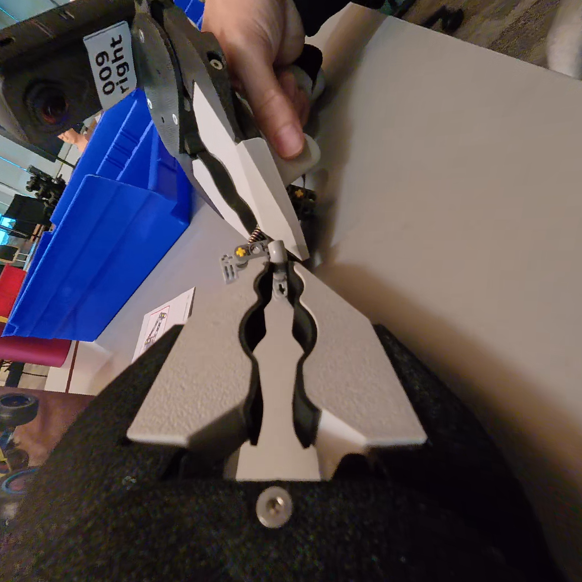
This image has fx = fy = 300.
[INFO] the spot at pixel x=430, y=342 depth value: 11.8 centimetres
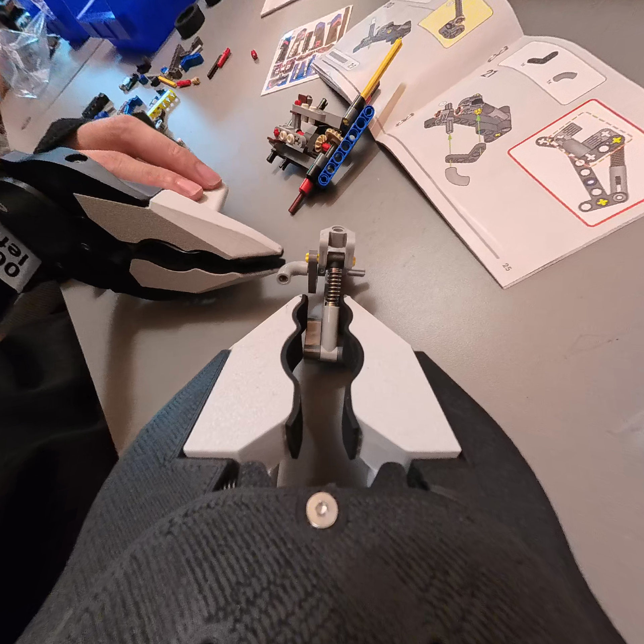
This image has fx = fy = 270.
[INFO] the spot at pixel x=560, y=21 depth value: 16.1 centimetres
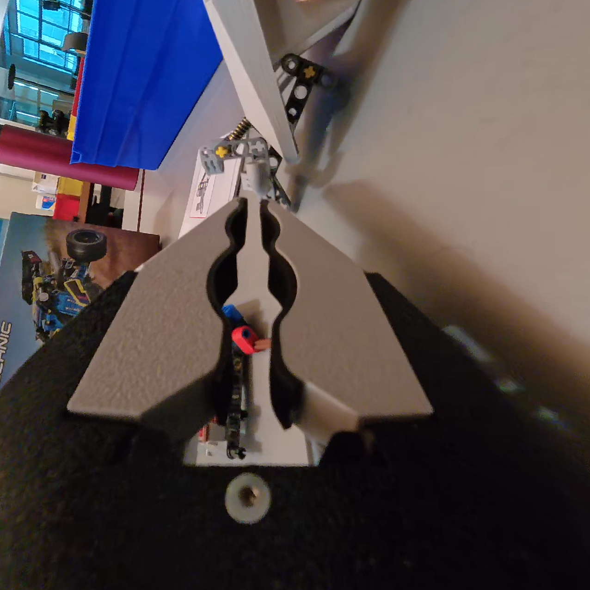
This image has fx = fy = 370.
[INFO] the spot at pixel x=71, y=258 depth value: 33.1 centimetres
